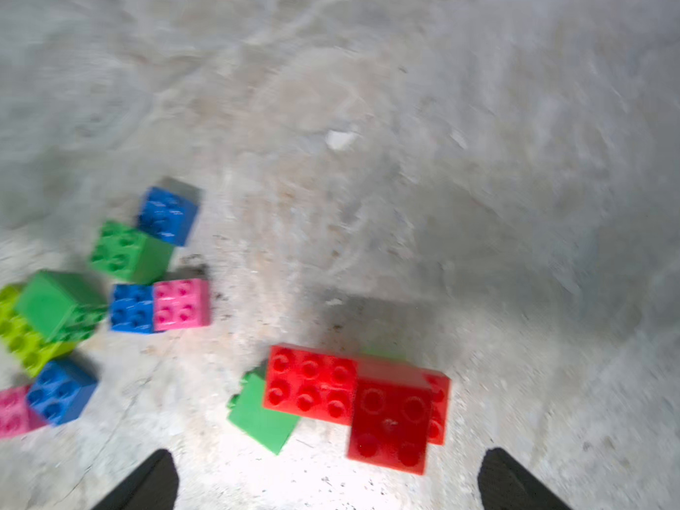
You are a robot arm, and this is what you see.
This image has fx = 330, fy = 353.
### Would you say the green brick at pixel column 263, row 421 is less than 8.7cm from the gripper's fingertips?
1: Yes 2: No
2

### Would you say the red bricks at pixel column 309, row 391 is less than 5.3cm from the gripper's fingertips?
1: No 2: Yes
1

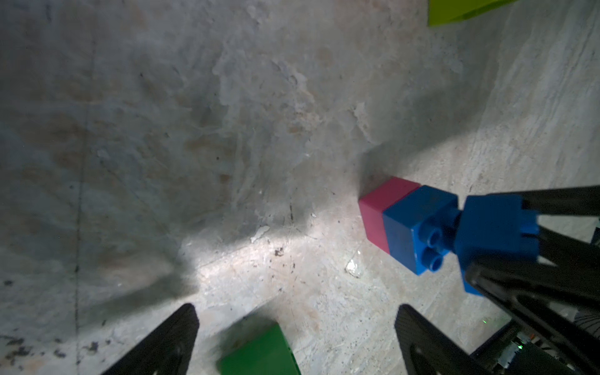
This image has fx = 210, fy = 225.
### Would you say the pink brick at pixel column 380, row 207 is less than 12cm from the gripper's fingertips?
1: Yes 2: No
1

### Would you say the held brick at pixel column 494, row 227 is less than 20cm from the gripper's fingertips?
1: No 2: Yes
2

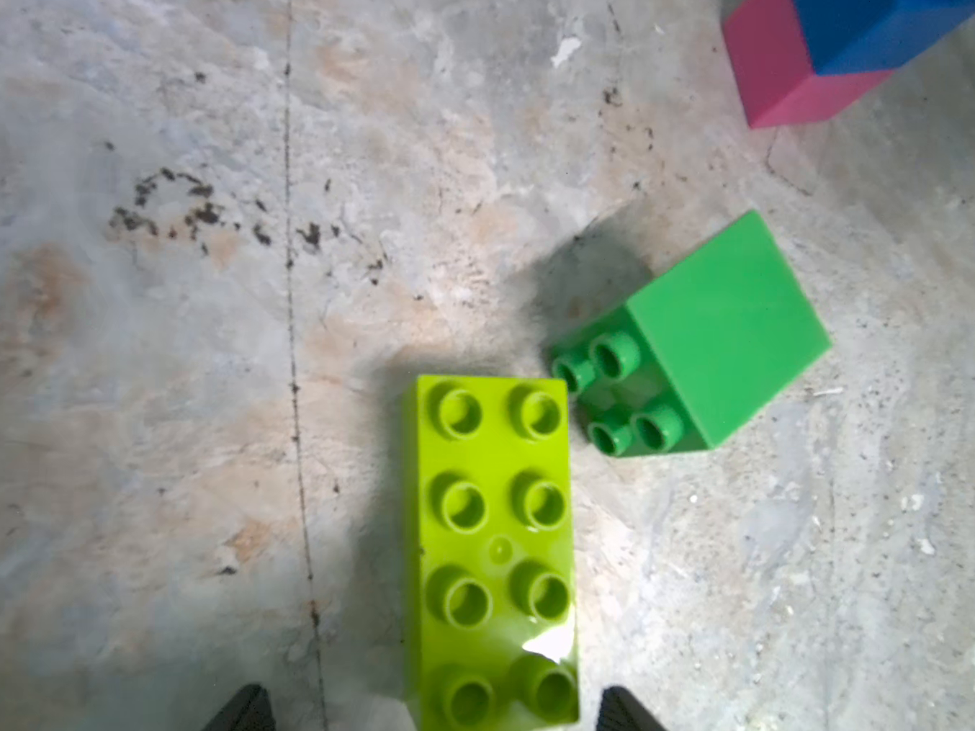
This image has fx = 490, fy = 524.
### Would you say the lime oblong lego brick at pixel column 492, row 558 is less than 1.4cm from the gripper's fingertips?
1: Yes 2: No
2

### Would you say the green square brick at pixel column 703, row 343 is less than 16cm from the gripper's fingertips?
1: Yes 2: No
1

